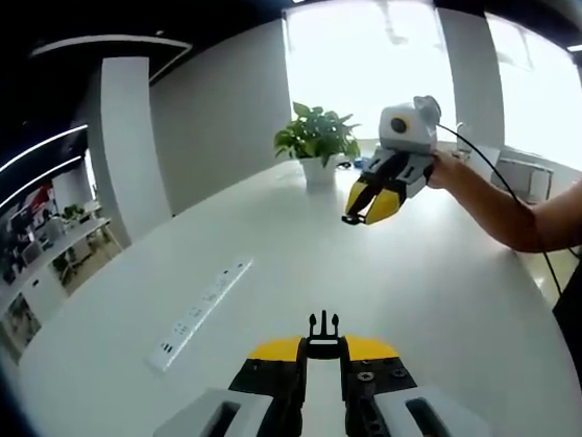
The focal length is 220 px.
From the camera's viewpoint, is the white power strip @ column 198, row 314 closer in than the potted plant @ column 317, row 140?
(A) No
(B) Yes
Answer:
B
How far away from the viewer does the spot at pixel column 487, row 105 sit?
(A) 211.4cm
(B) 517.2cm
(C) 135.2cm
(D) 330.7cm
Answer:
C
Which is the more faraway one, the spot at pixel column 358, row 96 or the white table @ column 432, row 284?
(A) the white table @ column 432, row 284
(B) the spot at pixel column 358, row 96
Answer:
B
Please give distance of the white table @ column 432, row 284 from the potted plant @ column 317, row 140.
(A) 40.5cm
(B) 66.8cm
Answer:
B
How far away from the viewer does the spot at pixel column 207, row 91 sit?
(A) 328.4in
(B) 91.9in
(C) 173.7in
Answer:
B
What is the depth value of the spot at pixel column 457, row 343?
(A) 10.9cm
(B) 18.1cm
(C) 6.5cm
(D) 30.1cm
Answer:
B
